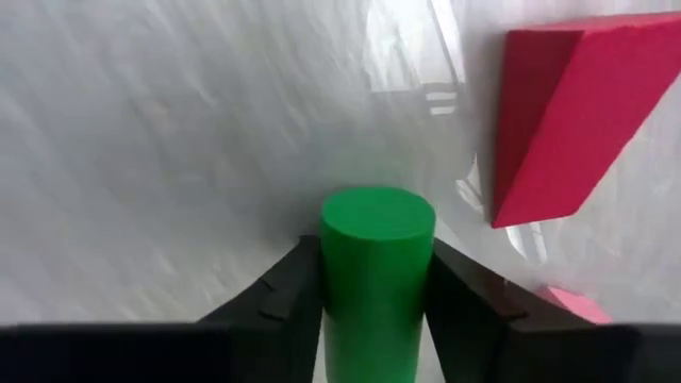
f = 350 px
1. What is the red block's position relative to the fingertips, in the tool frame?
1.7 inches right, 1.7 inches up, 0.6 inches back.
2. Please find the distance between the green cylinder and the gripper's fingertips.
About 1.1 inches.
